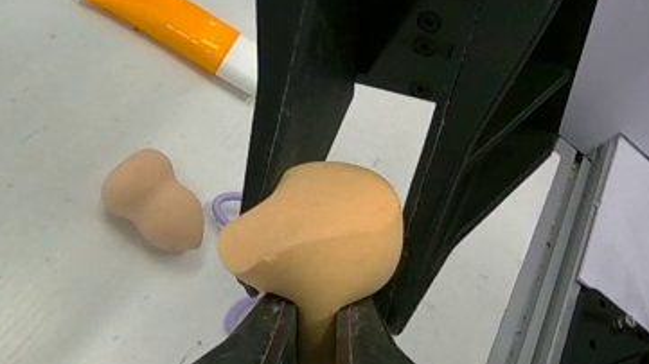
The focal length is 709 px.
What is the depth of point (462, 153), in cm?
14.1
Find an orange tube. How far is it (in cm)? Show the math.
Location: (163, 14)
Edge pixels: (165, 47), (191, 3)
Apparent size = √((191 − 165)² + (47 − 3)²) = 51 px
Actual size ≈ 3.2 cm
Distance = focal length × actual size ÷ apparent size = 709 × 3.2 ÷ 51 = 44.5 cm
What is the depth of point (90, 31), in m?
0.41
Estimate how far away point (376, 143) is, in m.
0.49
